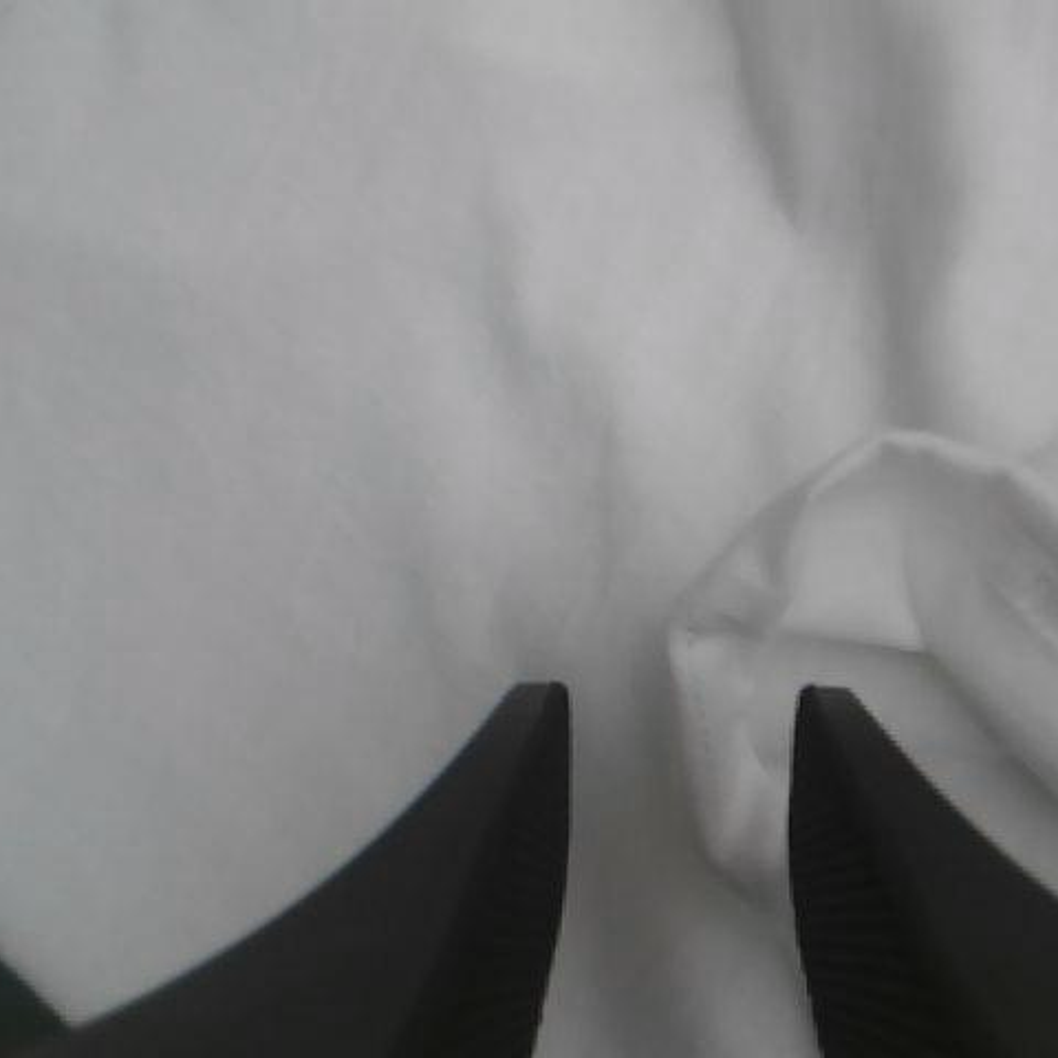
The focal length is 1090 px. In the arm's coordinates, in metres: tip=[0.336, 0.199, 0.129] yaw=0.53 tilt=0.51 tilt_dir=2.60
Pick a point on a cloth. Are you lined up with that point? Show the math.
Cloth: pixel (402, 329)
Spot straight below the gripper: (743, 718)
Offset right in the picture ≈ -0.057 m
Offset up in the picture ≈ 0.060 m
Picture right, in the arm's axes = (cos(yaw), sin(yaw)) = (cos(0.53), sin(0.53)) = (0.863, 0.506)
Picture up, in the arm's axes = (-sin(yaw), cos(yaw)) = (-0.506, 0.863)
Move = offset right × picture right + offset up × picture up = -0.057 × (0.863, 0.506) + 0.060 × (-0.506, 0.863) = (-0.080, 0.023) m
Target = tip + move = (0.336, 0.199) + (-0.080, 0.023) = (0.256, 0.222) m
Length of the move = √((-0.080)² + 0.023²) = 0.083 m
Lined up (within 0.02 m)? 0.083 ≥ 0.02, so no
